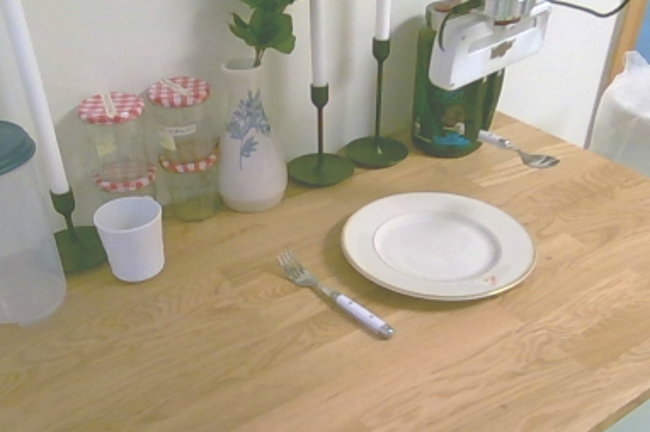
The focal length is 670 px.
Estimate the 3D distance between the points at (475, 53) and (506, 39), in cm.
5.9
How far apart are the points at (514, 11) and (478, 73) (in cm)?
8.2
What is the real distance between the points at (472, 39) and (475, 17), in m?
0.025
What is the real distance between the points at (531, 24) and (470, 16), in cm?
12.0
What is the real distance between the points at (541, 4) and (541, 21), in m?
0.034
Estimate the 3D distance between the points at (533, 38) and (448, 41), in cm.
17.0
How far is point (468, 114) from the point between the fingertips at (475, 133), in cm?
3.6
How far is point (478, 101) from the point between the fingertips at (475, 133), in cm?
6.1
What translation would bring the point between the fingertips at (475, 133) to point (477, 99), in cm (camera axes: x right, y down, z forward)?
-1.2, -3.2, -5.5
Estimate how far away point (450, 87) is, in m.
0.798
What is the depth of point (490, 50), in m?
0.816
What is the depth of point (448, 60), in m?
0.773
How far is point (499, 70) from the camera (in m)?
0.861
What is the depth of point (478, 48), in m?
0.802
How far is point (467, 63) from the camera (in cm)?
79.7
